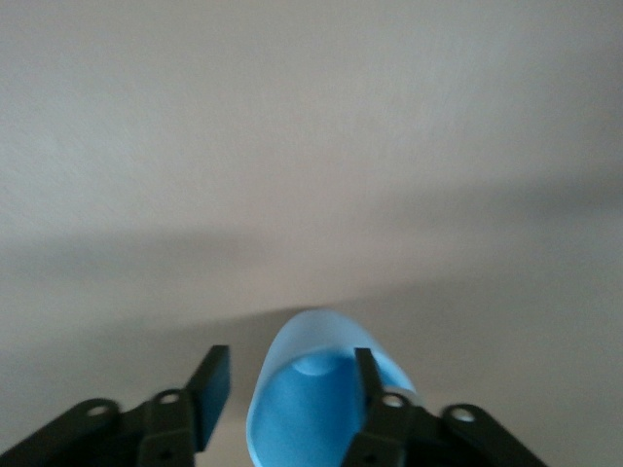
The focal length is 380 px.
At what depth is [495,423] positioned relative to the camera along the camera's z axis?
4.14 inches

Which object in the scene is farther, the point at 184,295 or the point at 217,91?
the point at 184,295

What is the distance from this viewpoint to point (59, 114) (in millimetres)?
233

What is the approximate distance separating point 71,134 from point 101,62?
4.8 centimetres

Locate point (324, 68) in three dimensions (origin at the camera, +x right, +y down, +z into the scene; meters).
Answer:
(0.006, -0.106, 0.235)

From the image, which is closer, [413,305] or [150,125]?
[150,125]

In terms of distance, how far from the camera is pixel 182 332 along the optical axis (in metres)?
0.26

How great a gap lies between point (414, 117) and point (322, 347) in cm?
15.6

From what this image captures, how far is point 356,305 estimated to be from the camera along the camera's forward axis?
0.865 feet

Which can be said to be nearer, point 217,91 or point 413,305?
point 217,91

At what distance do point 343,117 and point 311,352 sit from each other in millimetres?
146

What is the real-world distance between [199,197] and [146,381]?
138 mm

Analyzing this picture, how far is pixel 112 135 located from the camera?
0.24 metres

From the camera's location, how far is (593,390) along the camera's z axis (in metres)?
0.28

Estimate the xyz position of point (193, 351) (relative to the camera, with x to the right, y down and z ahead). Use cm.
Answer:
(-8.5, 8.0, 26.4)

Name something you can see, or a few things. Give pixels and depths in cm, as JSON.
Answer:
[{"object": "blue cup", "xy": [311, 418], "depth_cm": 22.2}]

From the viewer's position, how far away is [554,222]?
0.26m

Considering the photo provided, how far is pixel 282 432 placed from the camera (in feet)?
0.65
